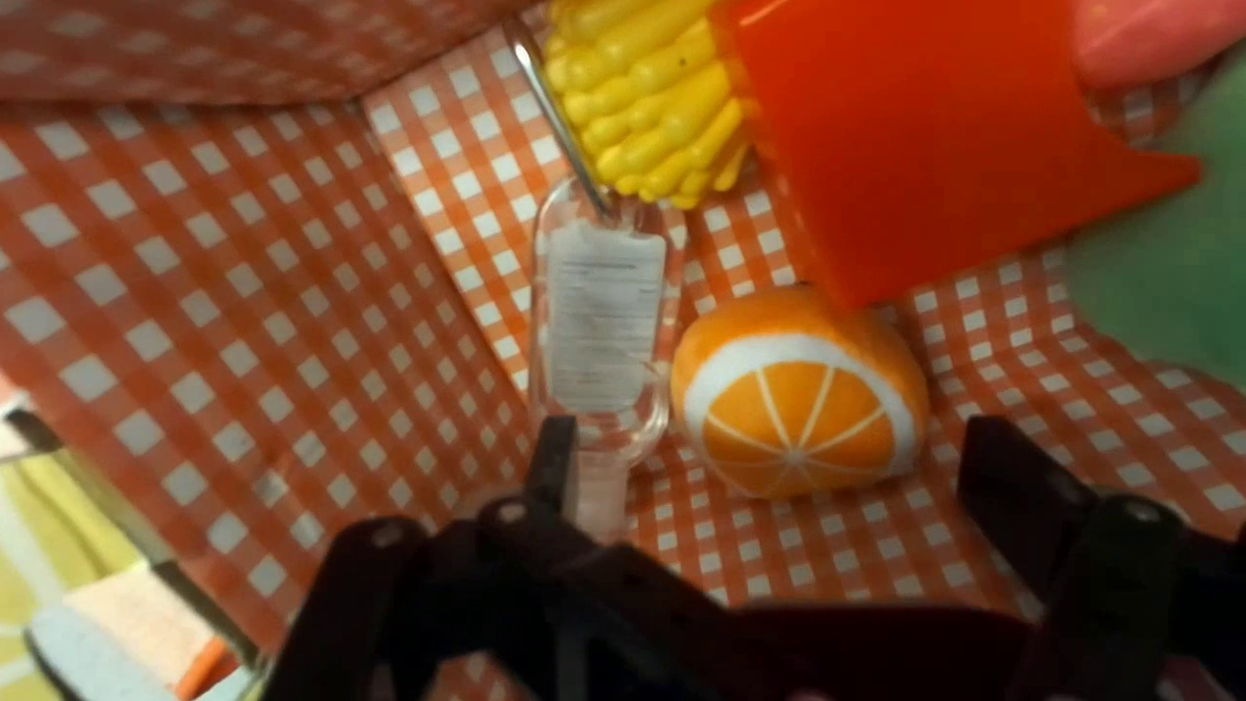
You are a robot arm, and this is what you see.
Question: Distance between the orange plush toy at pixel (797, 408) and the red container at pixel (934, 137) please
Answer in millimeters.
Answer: About 63 mm.

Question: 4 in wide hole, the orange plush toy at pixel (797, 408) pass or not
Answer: Yes.

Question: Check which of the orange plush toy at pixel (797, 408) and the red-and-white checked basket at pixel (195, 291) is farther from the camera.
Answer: The orange plush toy is deeper.

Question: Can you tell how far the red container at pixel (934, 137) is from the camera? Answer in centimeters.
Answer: Roughly 12.8 cm.

